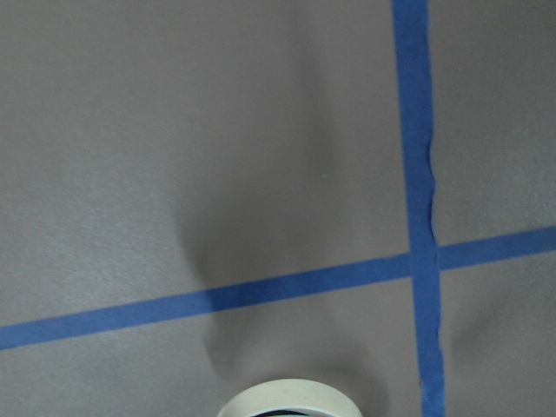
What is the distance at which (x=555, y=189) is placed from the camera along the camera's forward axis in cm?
14.8

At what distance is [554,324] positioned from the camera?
0.165 metres

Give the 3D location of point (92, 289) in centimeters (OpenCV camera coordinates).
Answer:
(-7.3, 3.1, 15.8)

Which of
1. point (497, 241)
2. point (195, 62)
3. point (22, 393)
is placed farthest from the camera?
point (22, 393)

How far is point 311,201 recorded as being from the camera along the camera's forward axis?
14.6cm

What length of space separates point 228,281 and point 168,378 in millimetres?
56

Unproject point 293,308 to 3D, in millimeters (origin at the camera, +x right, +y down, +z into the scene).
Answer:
(6, 39, 161)

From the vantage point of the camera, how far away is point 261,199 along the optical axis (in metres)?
0.146

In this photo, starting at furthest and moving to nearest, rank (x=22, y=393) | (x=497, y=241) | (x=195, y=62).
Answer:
(x=22, y=393)
(x=497, y=241)
(x=195, y=62)

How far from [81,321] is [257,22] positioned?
0.132 metres

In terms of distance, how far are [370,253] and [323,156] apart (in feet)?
0.137

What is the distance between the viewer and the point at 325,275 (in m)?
0.156

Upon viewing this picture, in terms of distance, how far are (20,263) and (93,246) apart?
3.0 centimetres

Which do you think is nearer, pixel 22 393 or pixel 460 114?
pixel 460 114

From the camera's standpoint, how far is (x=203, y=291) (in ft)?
0.520

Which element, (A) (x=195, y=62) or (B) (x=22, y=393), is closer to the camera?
(A) (x=195, y=62)

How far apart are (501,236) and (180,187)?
0.397 ft

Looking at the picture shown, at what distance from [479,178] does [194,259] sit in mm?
109

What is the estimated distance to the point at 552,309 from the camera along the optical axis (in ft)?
0.533

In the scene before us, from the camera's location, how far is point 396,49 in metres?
0.130

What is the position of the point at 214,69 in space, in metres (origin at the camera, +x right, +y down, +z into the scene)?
(-0.021, -0.046, 0.131)

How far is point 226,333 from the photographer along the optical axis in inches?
6.53

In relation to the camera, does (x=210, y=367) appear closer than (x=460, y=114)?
No
